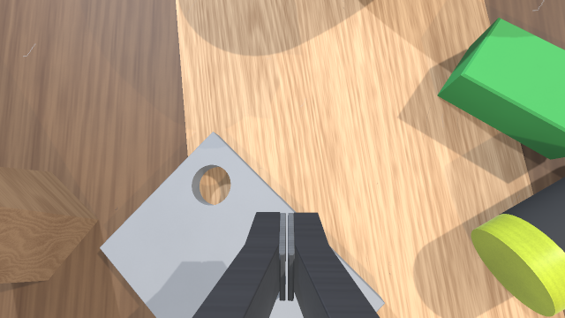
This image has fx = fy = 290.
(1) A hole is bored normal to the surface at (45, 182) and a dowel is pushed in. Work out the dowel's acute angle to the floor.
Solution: 0 deg
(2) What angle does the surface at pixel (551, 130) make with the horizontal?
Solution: 89 deg
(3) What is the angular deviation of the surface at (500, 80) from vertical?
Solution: 90 deg
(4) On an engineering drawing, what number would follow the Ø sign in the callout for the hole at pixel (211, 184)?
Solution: 2.4 centimeters
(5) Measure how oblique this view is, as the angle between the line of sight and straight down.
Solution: 10 deg
